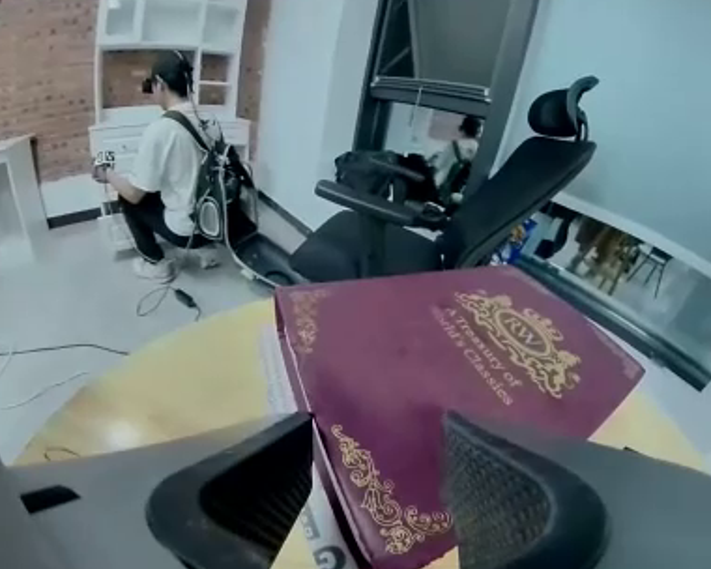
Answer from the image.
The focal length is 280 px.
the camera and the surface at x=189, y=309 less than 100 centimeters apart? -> No.
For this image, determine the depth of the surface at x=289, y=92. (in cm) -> 176.9 centimeters.
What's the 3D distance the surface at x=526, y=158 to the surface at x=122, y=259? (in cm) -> Best guess: 209.2 centimeters.
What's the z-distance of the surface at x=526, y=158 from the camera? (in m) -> Somewhere near 0.744 meters.
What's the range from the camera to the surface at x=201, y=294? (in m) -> It's roughly 1.350 meters from the lens.
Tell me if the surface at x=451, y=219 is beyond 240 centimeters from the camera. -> No.
